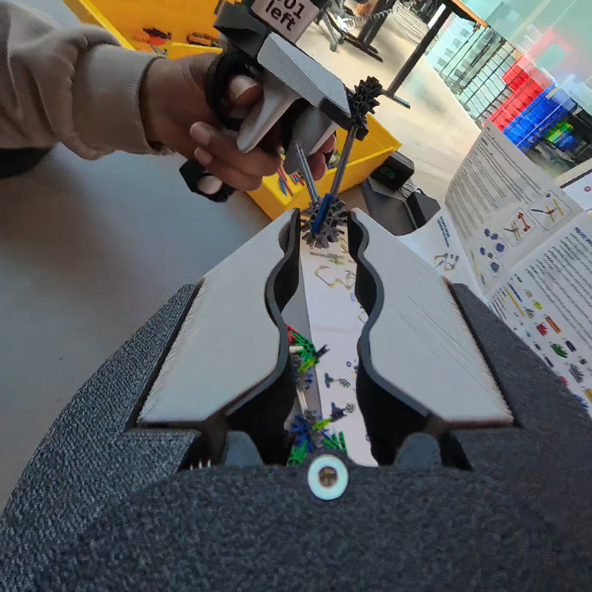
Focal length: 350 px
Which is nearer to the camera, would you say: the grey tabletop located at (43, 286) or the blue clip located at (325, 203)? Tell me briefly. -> That's the blue clip.
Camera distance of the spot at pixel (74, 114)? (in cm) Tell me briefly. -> Maybe 28.2 centimeters.
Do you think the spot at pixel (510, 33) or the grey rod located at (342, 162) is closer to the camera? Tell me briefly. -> The grey rod located at (342, 162) sits closer.
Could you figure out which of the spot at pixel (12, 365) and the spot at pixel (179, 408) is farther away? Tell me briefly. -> Farther: the spot at pixel (12, 365)
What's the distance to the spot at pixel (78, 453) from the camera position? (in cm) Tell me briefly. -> About 6.6 centimeters from the camera.
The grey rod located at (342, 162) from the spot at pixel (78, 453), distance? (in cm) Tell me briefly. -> Roughly 12.8 centimeters in a straight line.
